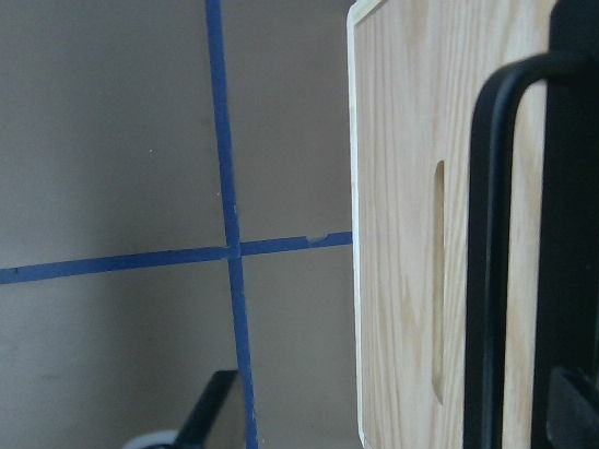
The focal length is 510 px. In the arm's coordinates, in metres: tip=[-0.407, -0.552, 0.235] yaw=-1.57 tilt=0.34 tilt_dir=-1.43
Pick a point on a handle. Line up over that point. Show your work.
Handle: at (501, 93)
Going straight down, the gripper lands at: (276, 264)
Offset right in the image ≈ 0.024 m
Offset up in the image ≈ 0.085 m
Image right, in the arm's axes = (cos(yaw), sin(yaw)) = (cos(-1.57), sin(-1.57)) = (0.001, -1.000)
Image up, in the arm's axes = (-sin(yaw), cos(yaw)) = (1.000, 0.001)
Move = offset right * image right + offset up * image up = 0.024 * (0.001, -1.000) + 0.085 * (1.000, 0.001) = (0.085, -0.024) m
Target = tip + move = (-0.407, -0.552) + (0.085, -0.024) = (-0.322, -0.576) m
Length of the move = sqrt(0.085^2 + (-0.024)^2) = 0.088 m
Already lined up (within 0.02 m)? 0.088 >= 0.02, so no
